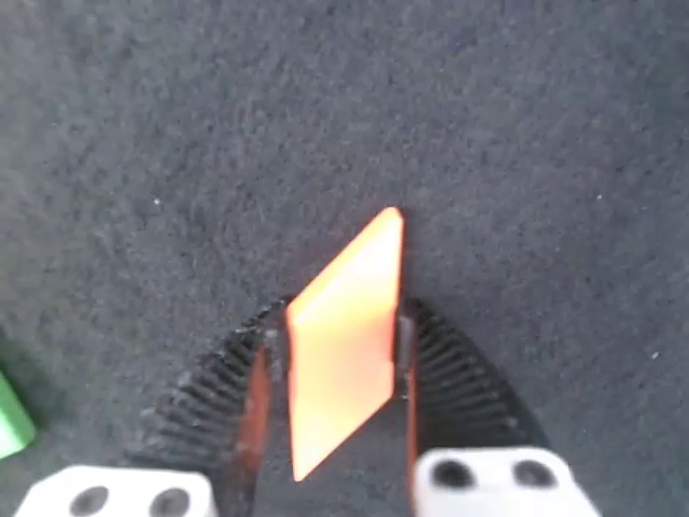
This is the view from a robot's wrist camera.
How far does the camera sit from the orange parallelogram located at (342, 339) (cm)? Roughly 11.4 centimetres.
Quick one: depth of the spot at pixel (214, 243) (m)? Roughly 0.109 metres.
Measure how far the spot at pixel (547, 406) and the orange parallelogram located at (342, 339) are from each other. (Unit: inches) Roughly 2.4 inches.
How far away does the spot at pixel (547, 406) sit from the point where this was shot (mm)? Roughly 131 millimetres.
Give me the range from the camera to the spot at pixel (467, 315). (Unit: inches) Roughly 4.7 inches.
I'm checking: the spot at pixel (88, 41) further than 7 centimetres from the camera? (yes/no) Yes.
